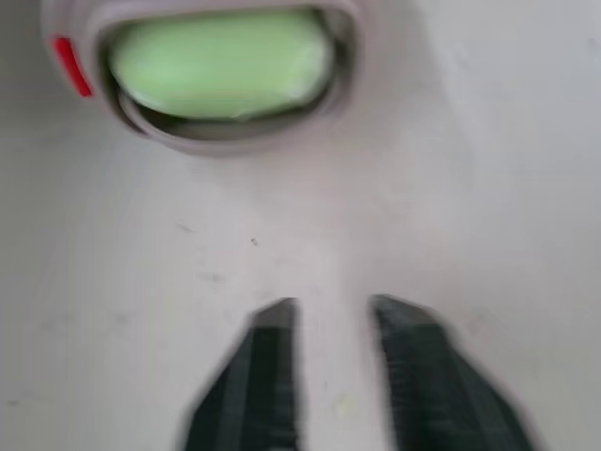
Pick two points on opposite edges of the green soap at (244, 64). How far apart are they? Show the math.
Real size ≈ 5.0 cm
Opposite edges: (111, 69), (331, 61)
Size in the image = √((331 − 111)² + (69 − 61)²) = 220 px
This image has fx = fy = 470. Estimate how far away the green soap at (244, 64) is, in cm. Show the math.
Distance from the camera = focal length × real size / size in the image = 470 × 5.0 / 220 = 10.7 cm
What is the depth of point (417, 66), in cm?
15.8
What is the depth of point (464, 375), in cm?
7.1
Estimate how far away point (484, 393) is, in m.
0.068
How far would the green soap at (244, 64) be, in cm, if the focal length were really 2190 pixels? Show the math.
Distance from the camera = focal length × real size / size in the image = 2190 × 5.0 / 220 = 49.8 cm
